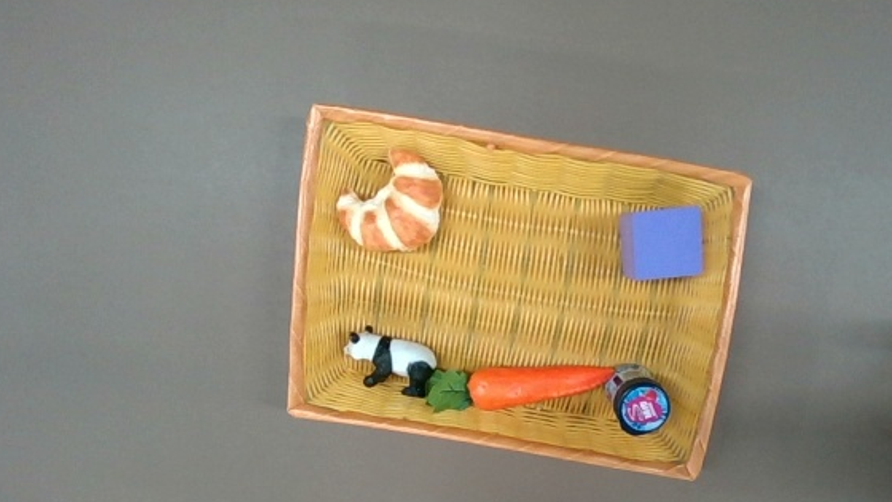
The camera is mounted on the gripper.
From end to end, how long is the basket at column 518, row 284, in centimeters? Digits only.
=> 39.8
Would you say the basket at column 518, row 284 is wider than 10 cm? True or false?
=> true
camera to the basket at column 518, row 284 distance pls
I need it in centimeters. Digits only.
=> 61.7
